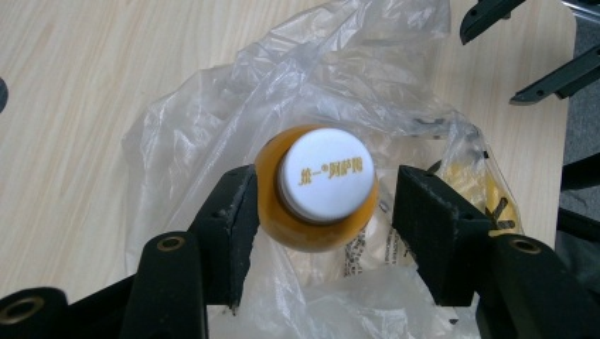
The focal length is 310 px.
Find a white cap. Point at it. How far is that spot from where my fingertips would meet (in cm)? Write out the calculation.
Where the fingertips would meet: at (326, 190), depth ≈ 11.4 cm
White cap: at (327, 168), depth ≈ 8.4 cm
Ahead = object depth - fingertip depth = 8.4 - 11.4 = -3.0 cm
Right of the fingertips ≈ -0.2 cm
Down from the fingertips ≈ -0.8 cm
Distance = sqrt(ahead^2 + right^2 + down^2) = sqrt((-3.0)^2 + (-0.2)^2 + (-0.8)^2) = 3.1 cm
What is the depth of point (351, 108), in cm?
23.6
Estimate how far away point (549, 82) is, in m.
0.15
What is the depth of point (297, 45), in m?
0.21
